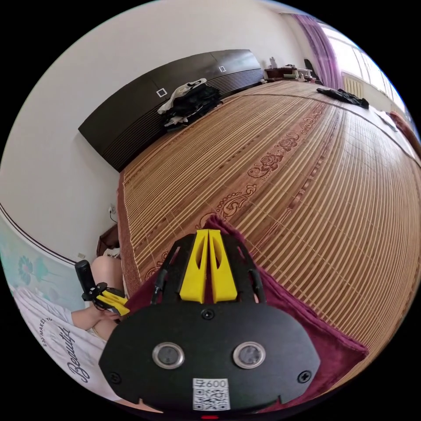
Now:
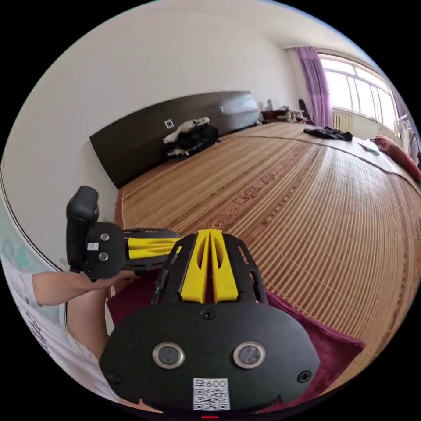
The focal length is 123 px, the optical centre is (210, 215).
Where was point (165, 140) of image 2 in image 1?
[160, 111]
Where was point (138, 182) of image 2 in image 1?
[138, 161]
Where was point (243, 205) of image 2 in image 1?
[261, 179]
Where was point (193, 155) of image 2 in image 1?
[193, 121]
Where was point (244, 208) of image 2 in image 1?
[263, 184]
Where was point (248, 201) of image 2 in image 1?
[268, 175]
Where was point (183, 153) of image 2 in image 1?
[182, 121]
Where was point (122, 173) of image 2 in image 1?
[120, 154]
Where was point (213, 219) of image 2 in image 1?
[225, 199]
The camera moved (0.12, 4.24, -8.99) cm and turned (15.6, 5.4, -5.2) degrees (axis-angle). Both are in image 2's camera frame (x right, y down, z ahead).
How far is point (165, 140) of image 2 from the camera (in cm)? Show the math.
Match in image 1: (160, 111)
Lens distortion: too large to triangulate
Depth by eye ≈ 116.8 cm
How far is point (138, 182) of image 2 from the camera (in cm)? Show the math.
Match in image 1: (138, 161)
Lens distortion: too large to triangulate
Depth by eye ≈ 104.8 cm
